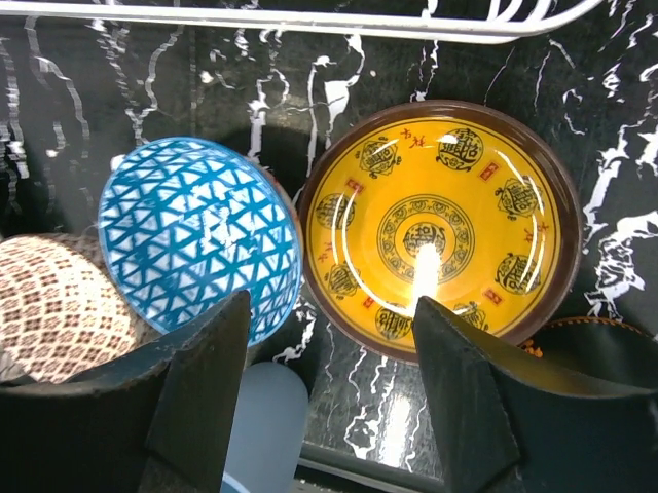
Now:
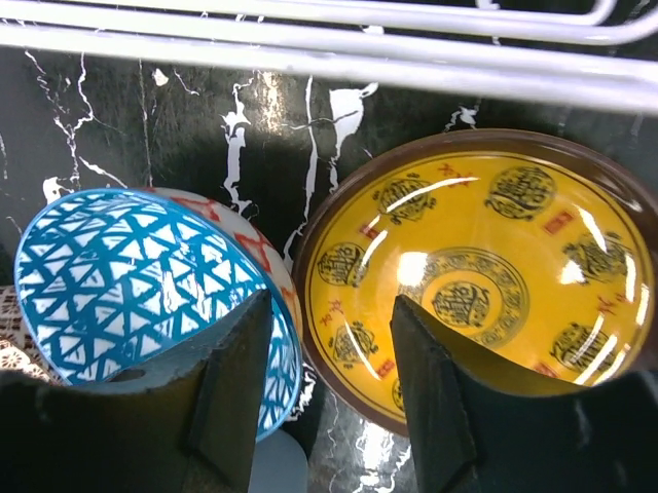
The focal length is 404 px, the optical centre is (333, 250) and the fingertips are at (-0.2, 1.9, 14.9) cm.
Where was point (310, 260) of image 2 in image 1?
[310, 206]
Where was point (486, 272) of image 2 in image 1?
[441, 214]
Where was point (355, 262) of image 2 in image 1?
[344, 210]
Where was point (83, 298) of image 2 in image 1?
[142, 236]
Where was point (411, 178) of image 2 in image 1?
[382, 140]
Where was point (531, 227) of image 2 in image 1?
[470, 176]
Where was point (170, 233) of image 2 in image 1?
[207, 190]
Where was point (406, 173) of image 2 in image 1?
[378, 136]
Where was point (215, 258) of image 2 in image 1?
[240, 210]
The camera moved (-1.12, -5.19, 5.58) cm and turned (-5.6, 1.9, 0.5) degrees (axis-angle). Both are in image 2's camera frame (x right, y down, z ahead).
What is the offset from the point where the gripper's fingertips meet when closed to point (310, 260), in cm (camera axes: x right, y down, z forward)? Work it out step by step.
Match in image 1: (310, 206)
Lens distortion: small
Without the rotation = (310, 206) rotated by (5.6, -1.9, -0.5) degrees = (295, 166)
Disparity in y = 166 - 260 = -94 px
Pixels from centre = 166 - 250 = -84 px
Depth = (focal length * move down - pixels from centre * move ahead) / disparity = (404 * (-5.19) - (-84) * 5.58) / (-94) = (-2096.76 - (-468.72)) / (-94) = -1628.04 / (-94) = 17.3 cm
Right of the camera = (x - centre x) * depth / focal length = (310 - 333) * 17.3 / 404 = -1.0 cm
Down from the camera = (y - centre y) * depth / focal length = (260 - 250) * 17.3 / 404 = 0.4 cm
From the fingertips = (right, down, depth) - fingertips = (-1.0, 0.4, 17.3) - (-0.2, 1.9, 14.9) = (-0.8, -1.5, 2.4) cm
Would the fingertips close on that exact spot? no
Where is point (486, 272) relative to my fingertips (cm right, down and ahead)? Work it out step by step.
Match in image 1: (441, 214)
Lens distortion: small
Without the rotation = (441, 214) rotated by (5.6, -1.9, -0.5) degrees = (428, 173)
Disparity in y = 173 - 272 = -99 px
Pixels from centre = 173 - 250 = -77 px
Depth = (focal length * move down - pixels from centre * move ahead) / disparity = (404 * (-5.19) - (-77) * 5.58) / (-99) = (-2096.76 - (-429.66)) / (-99) = -1667.1 / (-99) = 16.8 cm
Right of the camera = (x - centre x) * depth / focal length = (486 - 333) * 16.8 / 404 = 6.4 cm
Down from the camera = (y - centre y) * depth / focal length = (272 - 250) * 16.8 / 404 = 0.9 cm
From the fingertips = (right, down, depth) - fingertips = (6.4, 0.9, 16.8) - (-0.2, 1.9, 14.9) = (6.6, -1.0, 1.9) cm
Would the fingertips close on that exact spot? no
